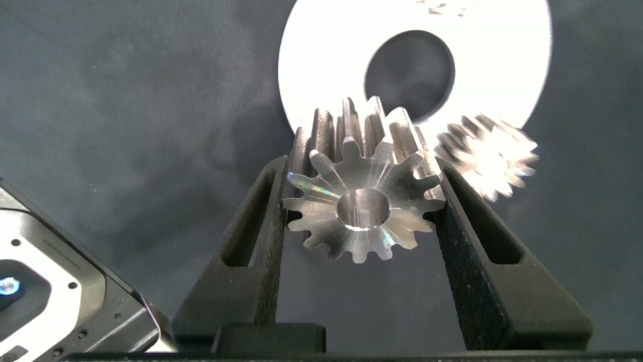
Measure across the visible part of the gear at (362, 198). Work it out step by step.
Real size ≈ 4.6 cm
Opposite edges: (327, 245), (415, 130)
Size in the image = sqrt((415 - 327)^2 + (245 - 130)^2) = 145 px
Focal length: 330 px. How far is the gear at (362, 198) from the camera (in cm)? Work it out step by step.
Depth = focal length * real size / size in the image = 330 * 4.6 / 145 = 10.5 cm
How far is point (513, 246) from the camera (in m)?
0.081
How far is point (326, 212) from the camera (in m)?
0.101
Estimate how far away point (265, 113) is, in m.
0.184
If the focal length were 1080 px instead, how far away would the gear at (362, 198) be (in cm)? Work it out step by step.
Depth = focal length * real size / size in the image = 1080 * 4.6 / 145 = 34.3 cm
